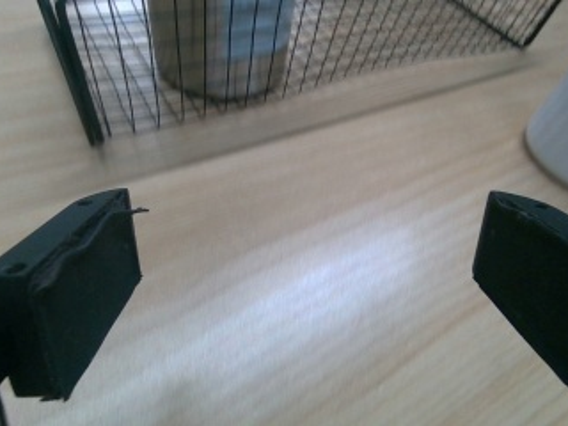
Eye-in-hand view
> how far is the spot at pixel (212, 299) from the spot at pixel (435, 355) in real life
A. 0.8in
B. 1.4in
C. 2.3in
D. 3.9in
D
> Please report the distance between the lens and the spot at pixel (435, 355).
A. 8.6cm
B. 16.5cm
B
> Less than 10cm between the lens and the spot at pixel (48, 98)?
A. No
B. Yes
A
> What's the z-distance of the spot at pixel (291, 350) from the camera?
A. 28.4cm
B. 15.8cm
B
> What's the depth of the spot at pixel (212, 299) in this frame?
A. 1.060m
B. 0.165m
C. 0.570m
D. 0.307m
B
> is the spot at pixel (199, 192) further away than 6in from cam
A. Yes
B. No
A
